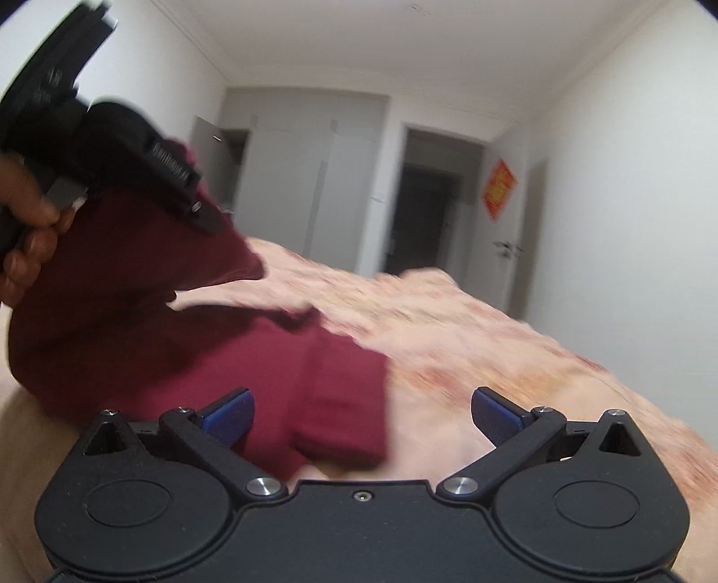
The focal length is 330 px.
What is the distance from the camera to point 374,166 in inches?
114.34

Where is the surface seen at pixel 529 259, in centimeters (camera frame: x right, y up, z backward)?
(139.6, 42.6, -256.5)

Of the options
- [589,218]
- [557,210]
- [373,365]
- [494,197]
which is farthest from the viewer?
[494,197]

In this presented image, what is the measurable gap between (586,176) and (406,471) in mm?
2380

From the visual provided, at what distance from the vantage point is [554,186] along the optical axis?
7.272 feet

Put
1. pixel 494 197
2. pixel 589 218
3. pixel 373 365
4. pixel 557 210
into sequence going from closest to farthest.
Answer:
pixel 373 365
pixel 589 218
pixel 557 210
pixel 494 197

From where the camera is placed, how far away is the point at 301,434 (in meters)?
0.178

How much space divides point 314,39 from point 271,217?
1760mm

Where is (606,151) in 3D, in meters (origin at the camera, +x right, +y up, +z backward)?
(1.524, 0.995, -1.522)

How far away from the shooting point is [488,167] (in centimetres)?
270.4

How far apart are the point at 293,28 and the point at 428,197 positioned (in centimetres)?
292.4

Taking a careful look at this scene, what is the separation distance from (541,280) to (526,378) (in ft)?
7.589

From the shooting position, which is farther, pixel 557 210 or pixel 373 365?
pixel 557 210

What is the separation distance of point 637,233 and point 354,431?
1858 millimetres

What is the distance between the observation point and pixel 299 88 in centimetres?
281.9

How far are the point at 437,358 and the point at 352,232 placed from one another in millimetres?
2721

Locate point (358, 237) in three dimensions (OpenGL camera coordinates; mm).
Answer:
(-43, 656, -2996)

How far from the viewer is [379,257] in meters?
3.037

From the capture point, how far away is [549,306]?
85.54 inches

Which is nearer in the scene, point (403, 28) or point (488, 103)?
point (403, 28)

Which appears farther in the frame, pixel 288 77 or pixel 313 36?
pixel 288 77

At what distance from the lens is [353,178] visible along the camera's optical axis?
2.923 m

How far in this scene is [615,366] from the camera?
1377mm
